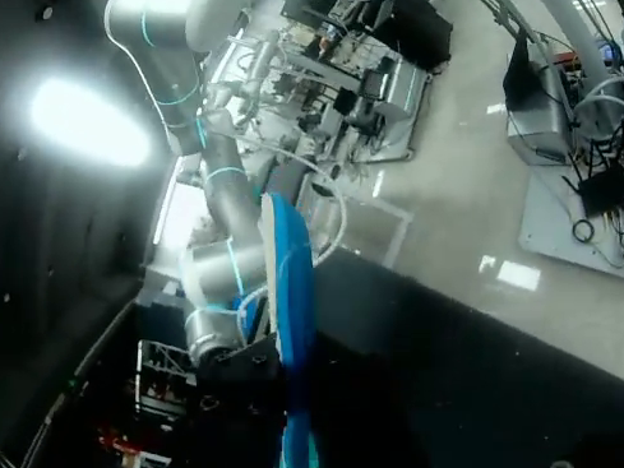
Input: What's the distance to the insole near [289, 305] from the camera position?
Output: About 9 cm
Input: What's the distance between the insole near [289, 305] and the spot at [374, 231]?
Output: About 182 cm
Input: I want to know how far the spot at [374, 231] is from the camera.
Output: About 186 cm
Input: quick check: the spot at [338, 154] or the spot at [153, 49] closer to cam?
Output: The spot at [153, 49]
Input: how far is it the spot at [153, 49] to the spot at [152, 357]
Output: About 447 cm
Input: Tell me if the spot at [124, 78] is farther away than the spot at [387, 17]. Write 1 for yes and 0 for no.
Output: 1
Input: Distance from camera: which is greater, the spot at [281, 42] or the spot at [152, 357]?
Output: The spot at [152, 357]
